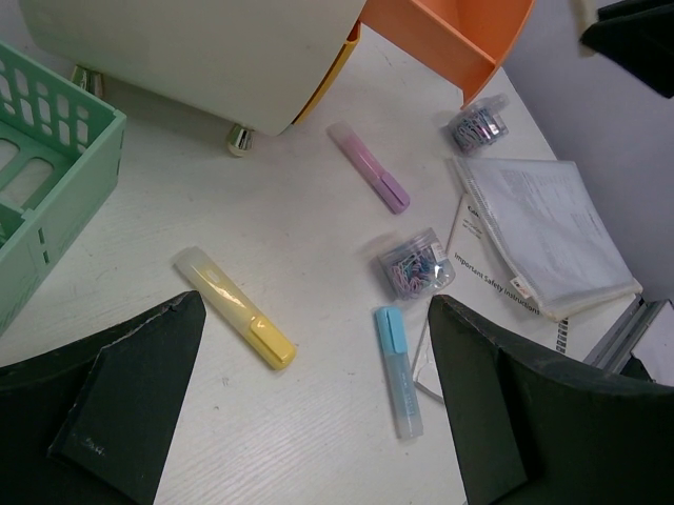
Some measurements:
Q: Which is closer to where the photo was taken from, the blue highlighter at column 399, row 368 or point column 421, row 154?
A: The blue highlighter at column 399, row 368
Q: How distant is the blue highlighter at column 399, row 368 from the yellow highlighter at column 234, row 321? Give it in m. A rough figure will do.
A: 0.16 m
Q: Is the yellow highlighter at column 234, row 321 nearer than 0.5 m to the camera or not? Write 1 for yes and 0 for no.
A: 1
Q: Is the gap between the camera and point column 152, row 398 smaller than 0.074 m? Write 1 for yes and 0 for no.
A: 0
